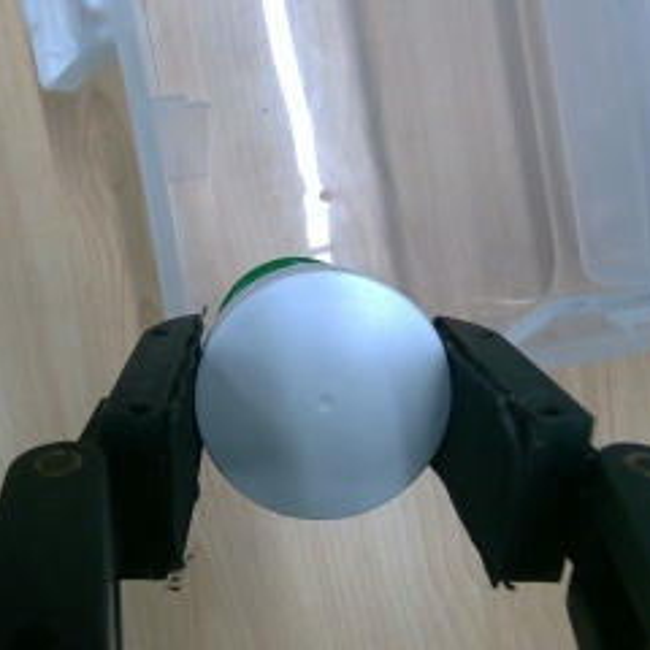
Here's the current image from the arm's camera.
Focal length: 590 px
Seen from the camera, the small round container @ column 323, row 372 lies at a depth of 3.5 inches.
